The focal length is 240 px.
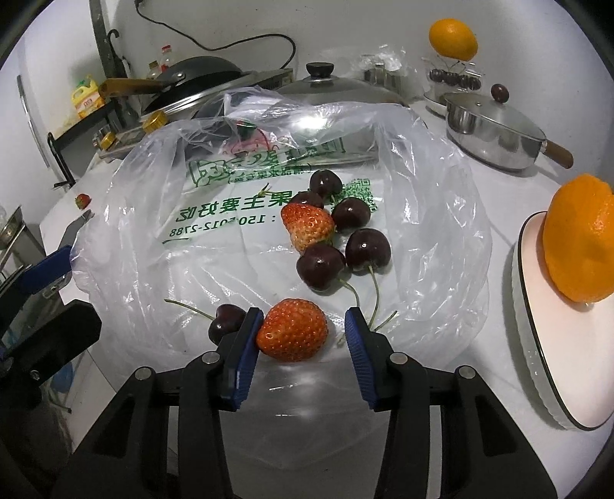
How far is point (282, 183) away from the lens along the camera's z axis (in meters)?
0.235

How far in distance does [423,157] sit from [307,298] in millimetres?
128

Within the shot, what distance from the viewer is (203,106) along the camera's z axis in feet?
0.679

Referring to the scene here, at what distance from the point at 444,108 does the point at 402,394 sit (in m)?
0.458

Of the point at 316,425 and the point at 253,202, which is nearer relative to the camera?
the point at 316,425

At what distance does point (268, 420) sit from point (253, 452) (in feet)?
0.070

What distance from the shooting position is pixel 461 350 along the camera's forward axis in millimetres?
105

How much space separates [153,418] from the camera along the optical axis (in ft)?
0.155

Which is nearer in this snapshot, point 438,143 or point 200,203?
point 438,143

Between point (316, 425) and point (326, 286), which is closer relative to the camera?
point (316, 425)

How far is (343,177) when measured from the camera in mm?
226

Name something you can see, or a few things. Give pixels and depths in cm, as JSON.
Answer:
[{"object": "strawberry", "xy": [292, 331], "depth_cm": 10.0}]

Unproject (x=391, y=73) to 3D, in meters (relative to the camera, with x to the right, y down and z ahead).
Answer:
(0.169, -0.342, 0.336)

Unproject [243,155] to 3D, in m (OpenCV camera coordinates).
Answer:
(-0.067, -0.108, 0.243)

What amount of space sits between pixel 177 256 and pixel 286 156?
147 millimetres

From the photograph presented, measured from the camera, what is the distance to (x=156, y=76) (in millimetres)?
540

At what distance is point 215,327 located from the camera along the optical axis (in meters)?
0.118

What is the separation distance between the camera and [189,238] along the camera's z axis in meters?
0.198
